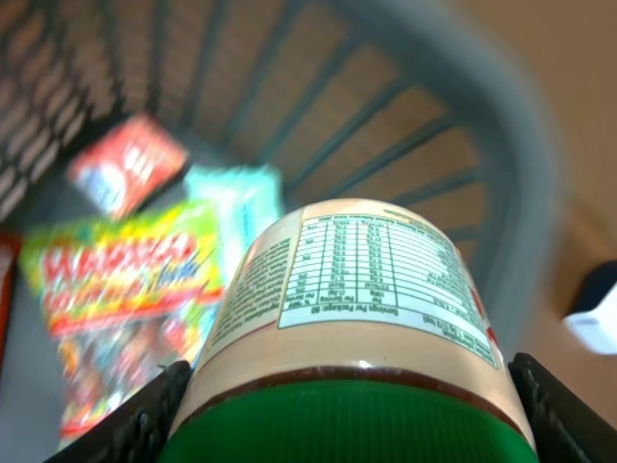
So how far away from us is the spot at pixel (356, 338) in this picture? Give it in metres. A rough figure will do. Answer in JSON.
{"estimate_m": 0.07}
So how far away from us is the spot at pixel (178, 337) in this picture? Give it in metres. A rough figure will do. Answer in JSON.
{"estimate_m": 0.35}
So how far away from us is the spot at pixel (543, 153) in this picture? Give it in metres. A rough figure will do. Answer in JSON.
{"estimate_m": 0.21}
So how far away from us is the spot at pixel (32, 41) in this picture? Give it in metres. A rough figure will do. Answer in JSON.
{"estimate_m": 0.26}
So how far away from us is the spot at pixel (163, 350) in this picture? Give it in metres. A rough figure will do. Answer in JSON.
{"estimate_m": 0.34}
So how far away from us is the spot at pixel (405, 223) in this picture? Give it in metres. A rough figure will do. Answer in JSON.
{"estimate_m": 0.10}
